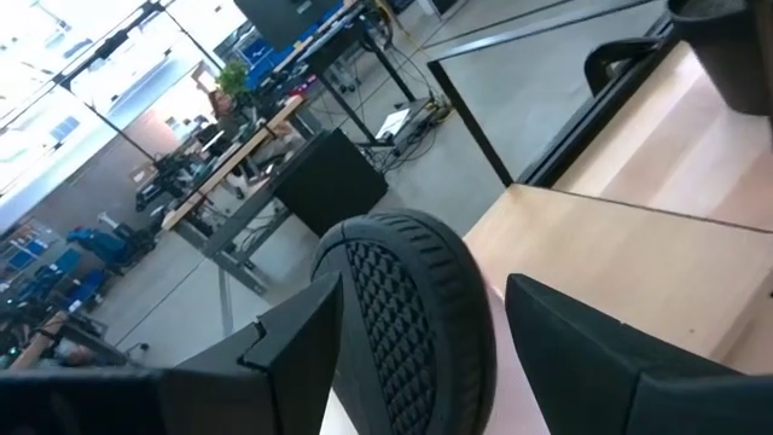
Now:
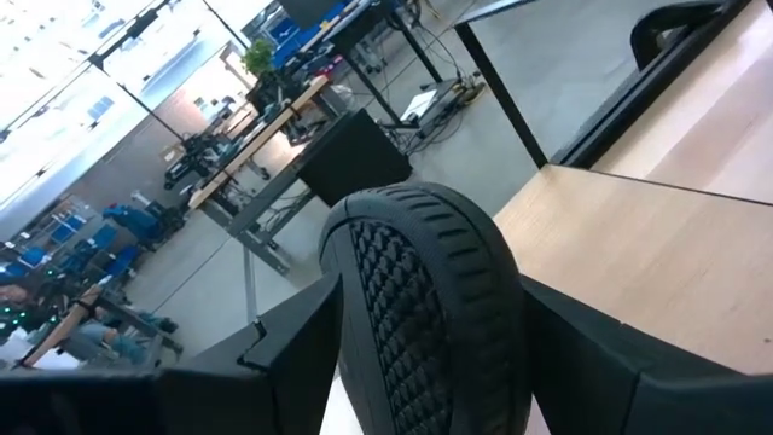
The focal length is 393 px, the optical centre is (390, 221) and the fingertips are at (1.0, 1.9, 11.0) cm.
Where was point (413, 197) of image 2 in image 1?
[400, 222]
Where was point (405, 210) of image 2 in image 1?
[394, 233]
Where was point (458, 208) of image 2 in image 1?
[435, 230]
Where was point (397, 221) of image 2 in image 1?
[388, 242]
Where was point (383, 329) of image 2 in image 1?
[379, 332]
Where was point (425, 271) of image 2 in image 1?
[411, 280]
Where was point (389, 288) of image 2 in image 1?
[381, 296]
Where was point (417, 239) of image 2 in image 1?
[404, 255]
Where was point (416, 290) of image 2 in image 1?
[403, 296]
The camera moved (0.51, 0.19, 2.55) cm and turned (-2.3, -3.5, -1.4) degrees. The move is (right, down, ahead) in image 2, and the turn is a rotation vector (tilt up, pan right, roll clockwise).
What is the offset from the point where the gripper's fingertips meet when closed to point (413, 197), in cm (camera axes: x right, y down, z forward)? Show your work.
Same point in image 1: (400, 222)
Lens distortion: small
With the camera's turn undone = (400, 222) rotated by (2.3, 3.5, 1.4) degrees = (424, 207)
Disparity in x = 424 − 413 = 11 px
Pixels from centre = 424 − 390 = 34 px
Depth = (focal length × move right − pixels from centre × move ahead) / disparity = (393 × 0.51 − 34 × 2.55) / 11 = (200.43 − 86.7) / 11 = 113.73 / 11 = 10.3 cm
Right of the camera = (x − centre x) × depth / focal length = (413 − 390) × 10.3 / 393 = 0.6 cm
Down from the camera = (y − centre y) × depth / focal length = (197 − 221) × 10.3 / 393 = -0.6 cm
Offset = (right, down, depth) − fingertips = (0.6, -0.6, 10.3) − (1.0, 1.9, 11.0) = (-0.4, -2.5, -0.7) cm
Between the fingers? no
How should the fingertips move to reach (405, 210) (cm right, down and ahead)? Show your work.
Same point in image 1: (394, 233)
Lens distortion: small
With the camera's turn undone = (394, 233) rotated by (2.3, 3.5, 1.4) degrees = (418, 218)
Disparity in x = 418 − 405 = 13 px
Pixels from centre = 418 − 390 = 28 px
Depth = (focal length × move right − pixels from centre × move ahead) / disparity = (393 × 0.51 − 28 × 2.55) / 13 = (200.43 − 71.4) / 13 = 129.03 / 13 = 9.9 cm
Right of the camera = (x − centre x) × depth / focal length = (405 − 390) × 9.9 / 393 = 0.4 cm
Down from the camera = (y − centre y) × depth / focal length = (210 − 221) × 9.9 / 393 = -0.3 cm
Offset = (right, down, depth) − fingertips = (0.4, -0.3, 9.9) − (1.0, 1.9, 11.0) = (-0.6, -2.2, -1.1) cm
Between the fingers? no
